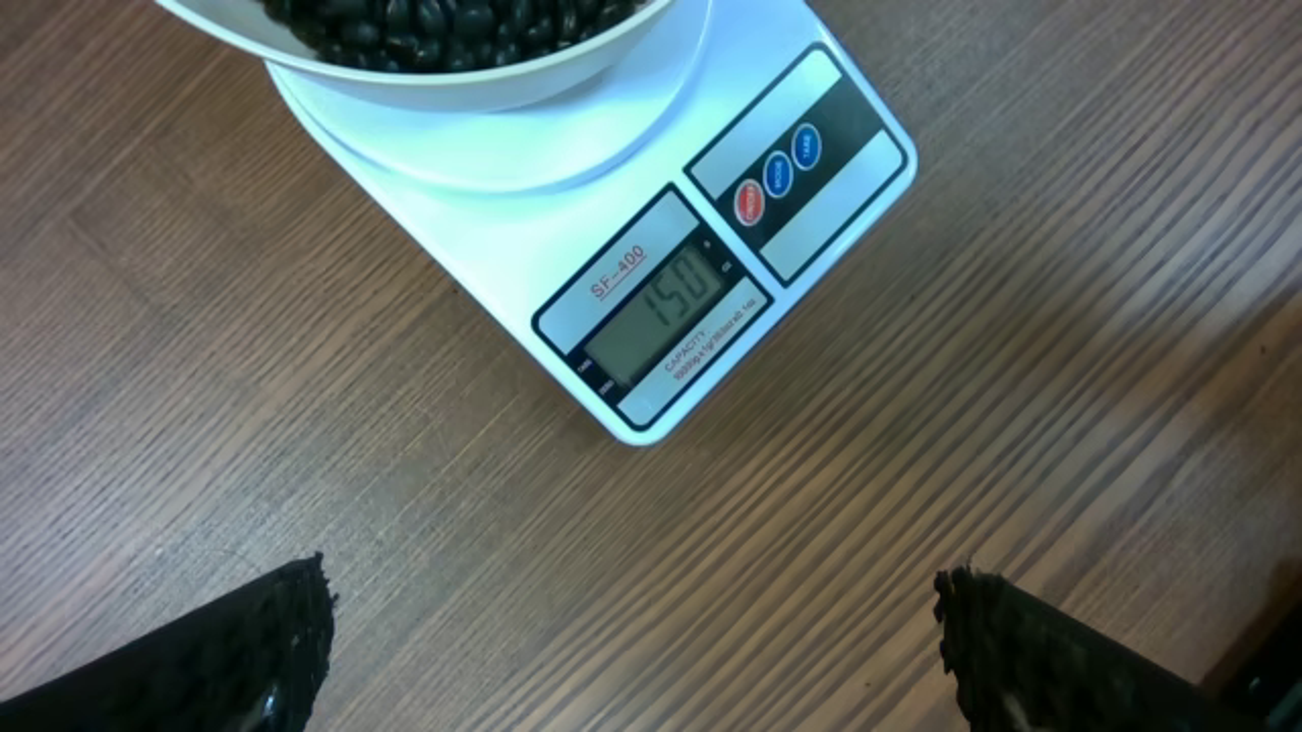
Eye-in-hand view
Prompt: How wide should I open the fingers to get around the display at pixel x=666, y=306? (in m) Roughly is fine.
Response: Roughly 0.02 meters.

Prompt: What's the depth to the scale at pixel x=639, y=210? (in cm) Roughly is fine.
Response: About 22 centimeters from the camera.

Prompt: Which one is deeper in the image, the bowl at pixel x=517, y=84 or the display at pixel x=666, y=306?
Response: The display is further away.

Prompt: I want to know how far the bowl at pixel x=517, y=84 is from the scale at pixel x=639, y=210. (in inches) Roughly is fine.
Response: 3 inches

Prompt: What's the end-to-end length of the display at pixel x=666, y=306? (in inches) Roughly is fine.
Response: Probably 2 inches.

